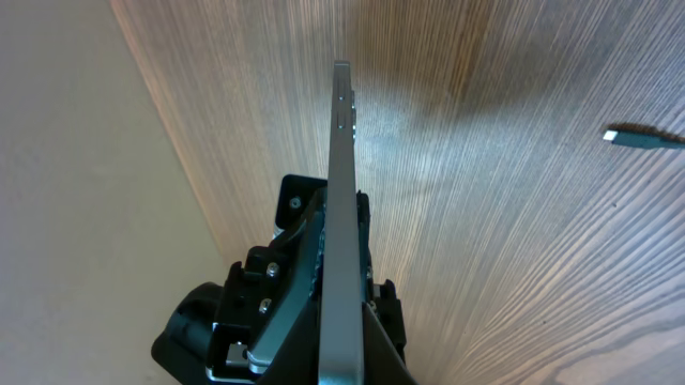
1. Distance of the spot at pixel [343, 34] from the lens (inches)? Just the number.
11.3
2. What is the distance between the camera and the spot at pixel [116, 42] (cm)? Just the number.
39.9
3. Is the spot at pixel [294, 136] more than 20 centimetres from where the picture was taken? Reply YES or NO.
YES.
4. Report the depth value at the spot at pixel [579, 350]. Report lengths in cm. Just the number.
42.0
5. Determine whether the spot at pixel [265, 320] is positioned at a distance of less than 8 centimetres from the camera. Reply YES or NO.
NO.
